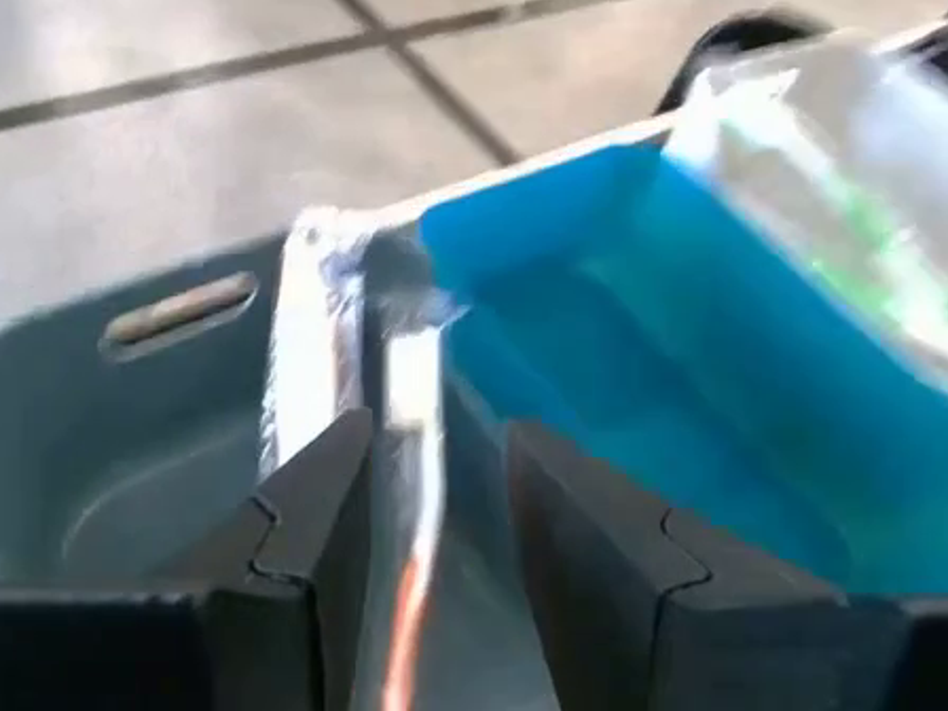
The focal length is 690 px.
Question: What is the forward (approach-axis) distance from the jaw tips to the wrapped toothbrush at (312, 341), in inches?
Answer: 3.3 in.

Question: For alignment with the wrapped toothbrush at (312, 341), what lateral step should the arm take, in inches?
Answer: 1.1 in left.

